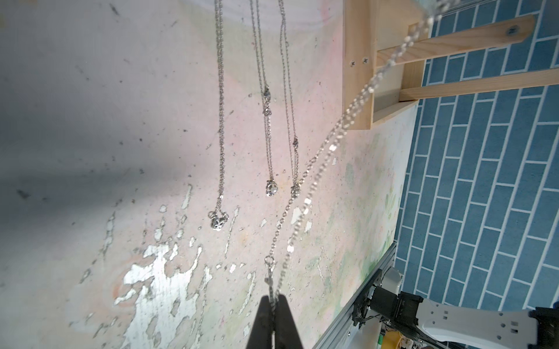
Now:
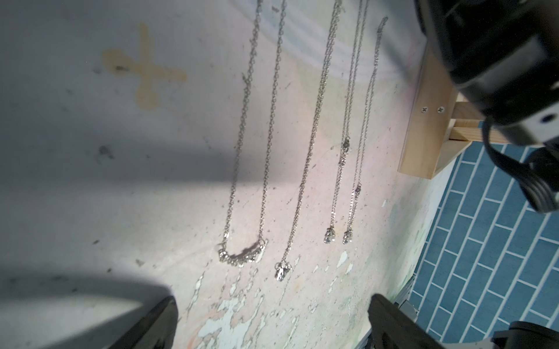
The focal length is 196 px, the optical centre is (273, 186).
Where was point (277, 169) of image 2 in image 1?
[183, 110]
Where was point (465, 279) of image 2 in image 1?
[440, 236]
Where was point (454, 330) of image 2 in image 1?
[437, 286]
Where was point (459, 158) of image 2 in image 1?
[418, 123]
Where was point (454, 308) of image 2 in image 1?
[435, 265]
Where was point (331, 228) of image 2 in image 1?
[272, 180]
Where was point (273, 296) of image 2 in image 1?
[215, 247]
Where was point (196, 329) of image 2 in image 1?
[120, 274]
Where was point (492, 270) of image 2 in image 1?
[460, 222]
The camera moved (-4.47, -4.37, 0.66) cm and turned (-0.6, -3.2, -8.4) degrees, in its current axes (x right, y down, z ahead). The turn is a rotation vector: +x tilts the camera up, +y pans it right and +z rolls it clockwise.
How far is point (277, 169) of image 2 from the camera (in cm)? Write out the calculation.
Same point in image 1: (183, 110)
Lens distortion: small
Without the rotation = (183, 110) rotated by (0.6, 3.2, 8.4) degrees = (207, 98)
Parallax in y = 98 - 169 = -71 px
Pixels from centre = 98 - 186 = -88 px
Depth = (focal length · move down - pixels from centre · move ahead) / parallax = (196 · (-4.37) - (-88) · 0.66) / (-71) = (-856.52 - (-58.08)) / (-71) = -798.44 / (-71) = 11.2 cm
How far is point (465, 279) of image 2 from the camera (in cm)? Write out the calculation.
Same point in image 1: (440, 236)
Lens distortion: small, but non-square pixels can throw off triangulation
Estimated depth ≈ 62.8 cm
